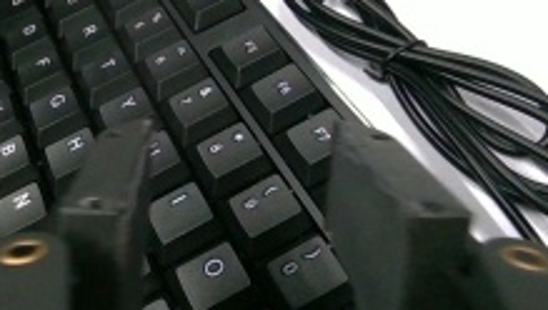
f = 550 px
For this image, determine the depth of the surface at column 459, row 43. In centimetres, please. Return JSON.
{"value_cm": 18.5}
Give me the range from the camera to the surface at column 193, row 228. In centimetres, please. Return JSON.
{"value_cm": 13.2}
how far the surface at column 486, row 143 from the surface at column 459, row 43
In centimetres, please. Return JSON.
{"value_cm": 4.5}
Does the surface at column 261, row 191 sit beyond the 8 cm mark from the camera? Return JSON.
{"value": true}
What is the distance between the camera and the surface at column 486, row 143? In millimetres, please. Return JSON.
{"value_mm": 156}
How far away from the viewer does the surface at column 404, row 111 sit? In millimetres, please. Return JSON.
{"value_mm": 172}
